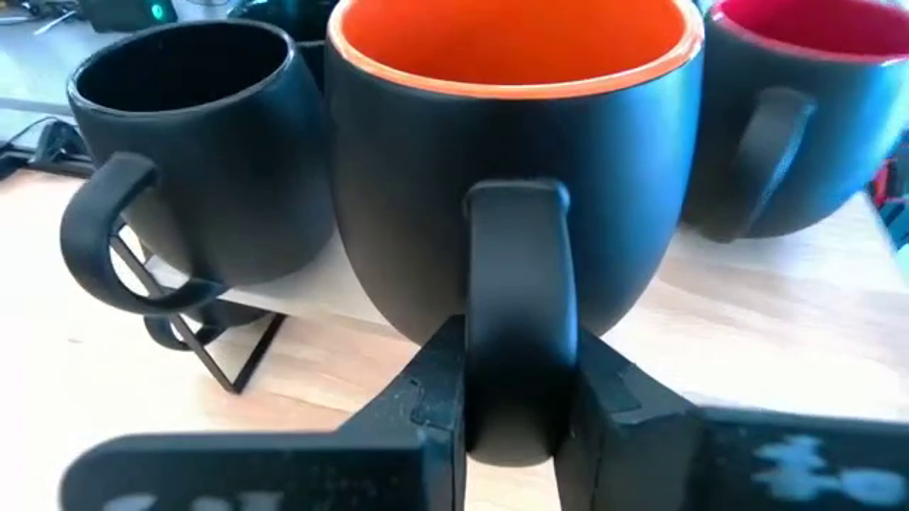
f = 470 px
- If a cloth is pulled across the picture starting from the left edge, which gets covered first: the handle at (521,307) or the black mug at (247,196)?
- The black mug.
- Which way do you tap the handle, left or right in this view, to close the gap between it and the black mug at (247,196)?
- Left.
- If pixel size alone were used to judge real size, would that method overestimate or underestimate the black mug at (247,196) relative to the handle?
- Underestimate.
- If the rule is 'grab the black mug at (247,196) unless it is farther from the camera than the handle', should the black mug at (247,196) be grabbed?
- No.
